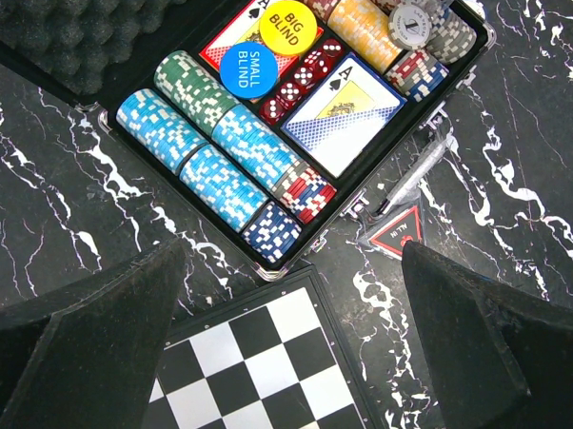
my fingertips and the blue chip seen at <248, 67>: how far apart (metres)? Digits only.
0.220
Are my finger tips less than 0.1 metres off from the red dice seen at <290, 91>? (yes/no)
No
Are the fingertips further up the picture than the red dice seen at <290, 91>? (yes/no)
No
